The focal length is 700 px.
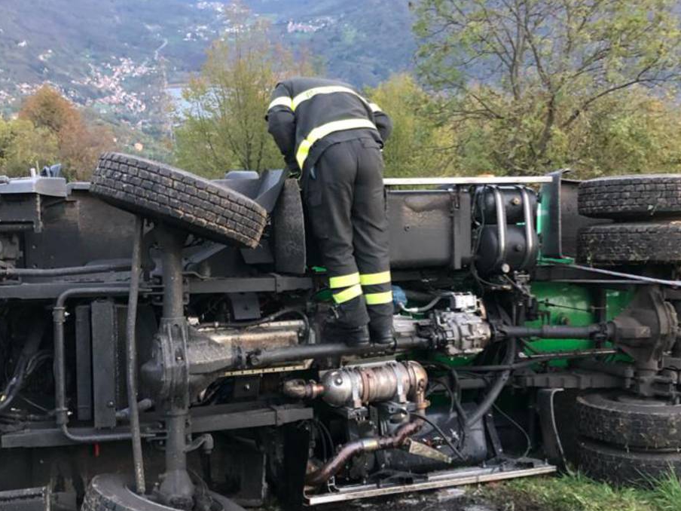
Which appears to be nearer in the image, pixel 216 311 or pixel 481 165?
pixel 216 311

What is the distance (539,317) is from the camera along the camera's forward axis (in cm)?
449

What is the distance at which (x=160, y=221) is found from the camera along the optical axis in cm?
294

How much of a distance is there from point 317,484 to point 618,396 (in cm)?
194

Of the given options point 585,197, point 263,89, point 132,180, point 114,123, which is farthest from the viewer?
point 114,123

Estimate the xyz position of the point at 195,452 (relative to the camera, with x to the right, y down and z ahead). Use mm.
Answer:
(-754, 1025, 3616)

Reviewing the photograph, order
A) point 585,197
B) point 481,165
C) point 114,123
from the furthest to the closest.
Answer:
1. point 114,123
2. point 481,165
3. point 585,197

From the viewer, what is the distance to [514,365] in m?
4.31

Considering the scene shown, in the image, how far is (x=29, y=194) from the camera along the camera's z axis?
3.11m

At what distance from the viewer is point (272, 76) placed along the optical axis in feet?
104

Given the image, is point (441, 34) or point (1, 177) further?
point (441, 34)

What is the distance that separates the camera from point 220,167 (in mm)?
29154

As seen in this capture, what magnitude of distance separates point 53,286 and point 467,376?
252cm

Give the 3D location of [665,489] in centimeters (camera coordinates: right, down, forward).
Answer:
(179, 129, 385)

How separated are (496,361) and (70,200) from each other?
2.73m

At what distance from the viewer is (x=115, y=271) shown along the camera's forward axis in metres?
3.33

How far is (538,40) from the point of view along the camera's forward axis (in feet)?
66.9

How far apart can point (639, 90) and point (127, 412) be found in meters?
19.0

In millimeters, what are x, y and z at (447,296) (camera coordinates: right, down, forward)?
(630, 241, 4106)

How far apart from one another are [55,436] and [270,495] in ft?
4.57

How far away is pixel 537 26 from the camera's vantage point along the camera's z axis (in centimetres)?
2064

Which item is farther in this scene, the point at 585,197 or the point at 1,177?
the point at 585,197

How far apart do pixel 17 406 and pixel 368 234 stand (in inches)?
73.6
